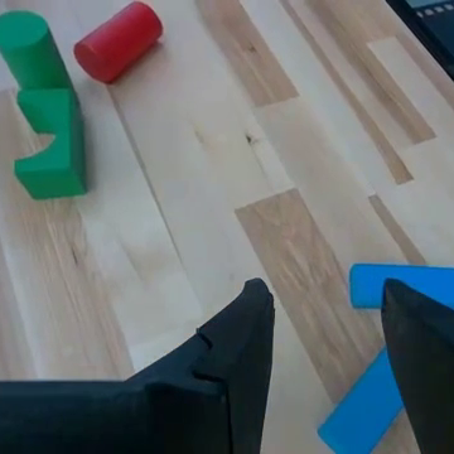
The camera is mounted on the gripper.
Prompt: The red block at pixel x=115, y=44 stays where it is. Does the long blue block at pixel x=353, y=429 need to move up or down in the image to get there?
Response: Up.

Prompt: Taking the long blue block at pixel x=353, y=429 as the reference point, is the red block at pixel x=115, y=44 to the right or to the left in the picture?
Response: Left.

